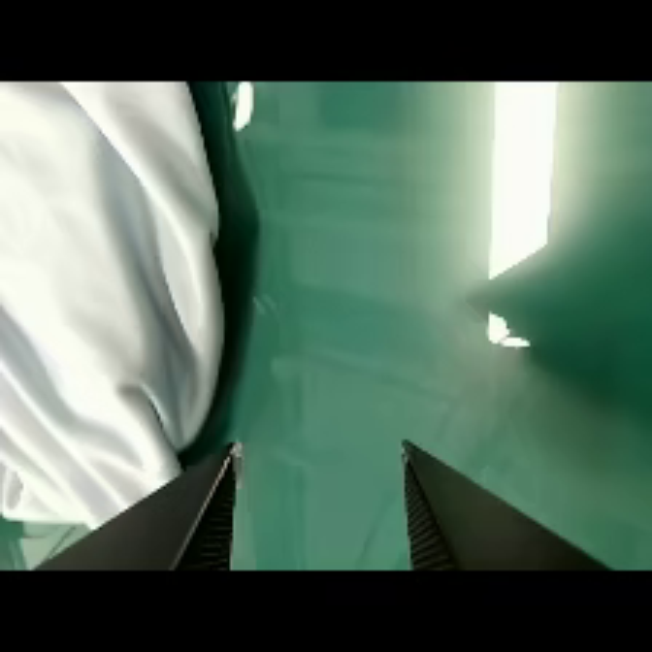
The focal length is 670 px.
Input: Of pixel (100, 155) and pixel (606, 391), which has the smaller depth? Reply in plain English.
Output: In the comparison between pixel (100, 155) and pixel (606, 391), the closer to the camera is pixel (606, 391).
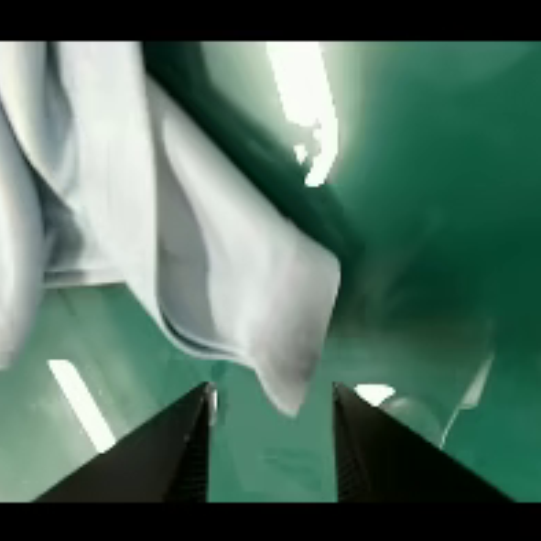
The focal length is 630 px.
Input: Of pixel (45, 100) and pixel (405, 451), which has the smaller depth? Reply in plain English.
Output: In the comparison between pixel (45, 100) and pixel (405, 451), the closer to the camera is pixel (405, 451).
